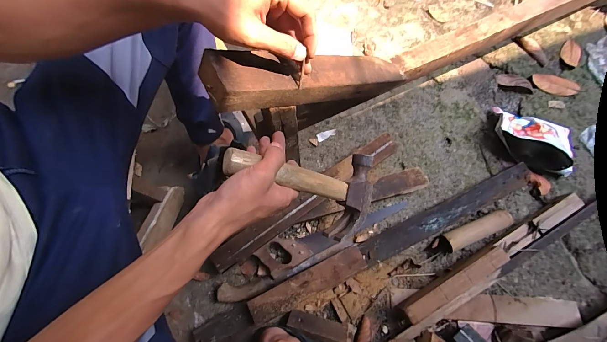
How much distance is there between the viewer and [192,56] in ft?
1.708

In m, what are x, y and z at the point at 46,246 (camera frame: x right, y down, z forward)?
(-0.306, 0.090, 0.329)

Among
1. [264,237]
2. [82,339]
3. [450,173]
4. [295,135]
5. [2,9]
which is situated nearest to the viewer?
[82,339]

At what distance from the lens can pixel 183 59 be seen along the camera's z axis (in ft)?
1.709

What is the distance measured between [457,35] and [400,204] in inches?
16.27

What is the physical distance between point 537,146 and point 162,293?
101.8cm

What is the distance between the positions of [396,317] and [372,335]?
74 millimetres

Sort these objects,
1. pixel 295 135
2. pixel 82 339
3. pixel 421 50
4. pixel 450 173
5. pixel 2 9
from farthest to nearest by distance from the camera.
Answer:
pixel 450 173 > pixel 421 50 > pixel 295 135 > pixel 2 9 > pixel 82 339

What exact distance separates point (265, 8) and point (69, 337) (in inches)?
13.09

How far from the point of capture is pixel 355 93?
44.1 cm

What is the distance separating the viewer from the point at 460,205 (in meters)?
0.706

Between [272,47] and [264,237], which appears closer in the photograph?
[272,47]

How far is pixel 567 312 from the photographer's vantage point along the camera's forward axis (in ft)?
2.075

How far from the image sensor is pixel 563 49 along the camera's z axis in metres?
0.915

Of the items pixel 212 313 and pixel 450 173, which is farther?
pixel 450 173

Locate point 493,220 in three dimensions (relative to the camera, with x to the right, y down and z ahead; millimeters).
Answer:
(488, 126, 708)

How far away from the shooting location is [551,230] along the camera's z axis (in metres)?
0.681

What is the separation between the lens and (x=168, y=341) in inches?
11.77

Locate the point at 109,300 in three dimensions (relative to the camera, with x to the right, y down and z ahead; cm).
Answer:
(-16.7, 11.2, 23.8)

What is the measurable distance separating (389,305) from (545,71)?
89.0 cm

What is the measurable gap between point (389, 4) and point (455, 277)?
90.4cm

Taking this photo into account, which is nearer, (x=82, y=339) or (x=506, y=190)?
(x=82, y=339)

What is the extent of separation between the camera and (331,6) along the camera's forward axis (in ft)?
3.212
